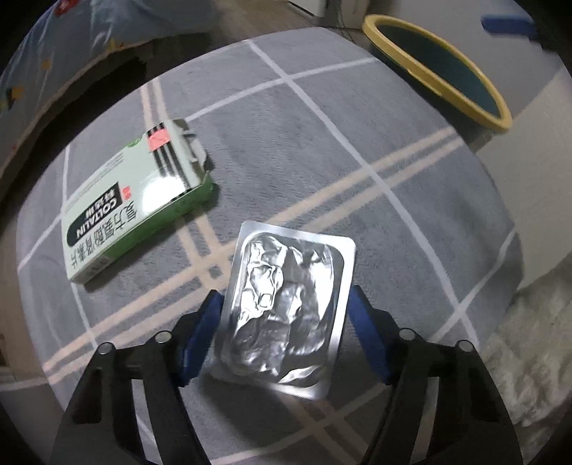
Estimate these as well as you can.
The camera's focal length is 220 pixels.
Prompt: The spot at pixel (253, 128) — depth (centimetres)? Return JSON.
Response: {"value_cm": 15.0}

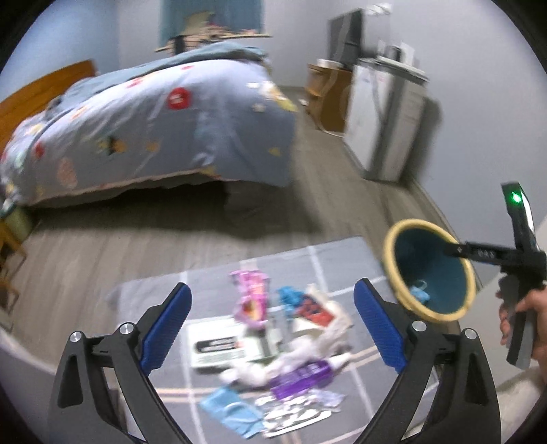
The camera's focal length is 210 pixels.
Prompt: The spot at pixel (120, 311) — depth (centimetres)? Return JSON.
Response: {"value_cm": 28.8}

